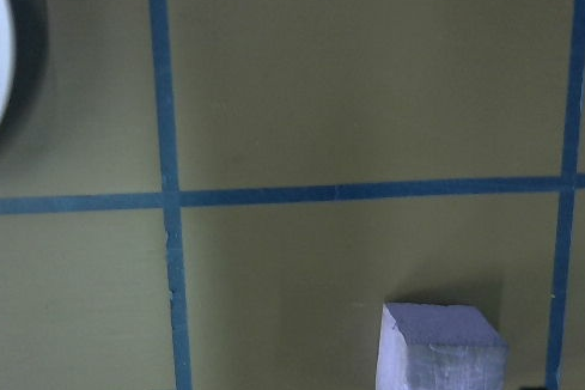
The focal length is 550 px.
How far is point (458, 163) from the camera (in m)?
0.324
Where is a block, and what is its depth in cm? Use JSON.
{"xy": [442, 363], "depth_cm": 29.6}
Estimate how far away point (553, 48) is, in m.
0.313
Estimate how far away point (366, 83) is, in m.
0.311
